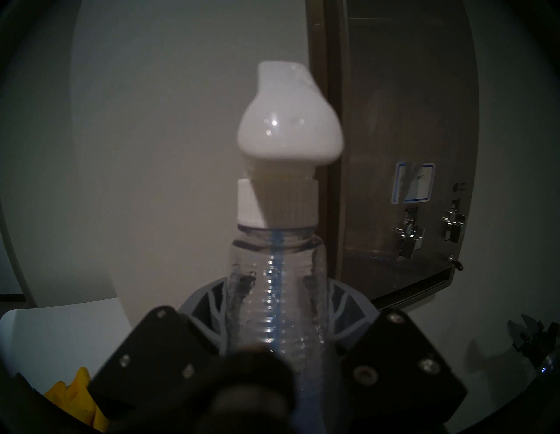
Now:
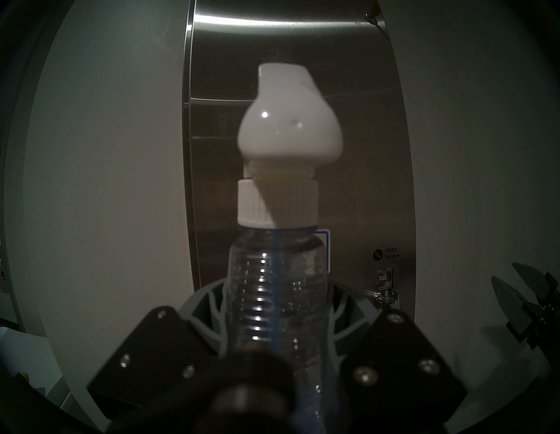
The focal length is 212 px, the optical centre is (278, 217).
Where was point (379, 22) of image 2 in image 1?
out of view
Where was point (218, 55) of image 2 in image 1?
out of view
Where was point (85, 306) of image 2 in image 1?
[195, 249]
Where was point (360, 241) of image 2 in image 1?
[448, 175]
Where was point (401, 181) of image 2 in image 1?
[474, 130]
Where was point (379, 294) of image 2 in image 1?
[448, 220]
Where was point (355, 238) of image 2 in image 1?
[446, 172]
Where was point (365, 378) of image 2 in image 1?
on the gripper
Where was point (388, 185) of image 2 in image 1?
[467, 132]
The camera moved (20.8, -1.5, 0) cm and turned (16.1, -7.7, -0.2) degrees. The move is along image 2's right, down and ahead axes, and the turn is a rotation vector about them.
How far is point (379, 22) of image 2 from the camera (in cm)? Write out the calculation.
Same point in image 1: out of view, so can't triangulate
Estimated depth ~ 28.2 cm
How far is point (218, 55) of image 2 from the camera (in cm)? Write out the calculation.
Same point in image 1: out of view, so can't triangulate
Estimated depth ~ 23.9 cm
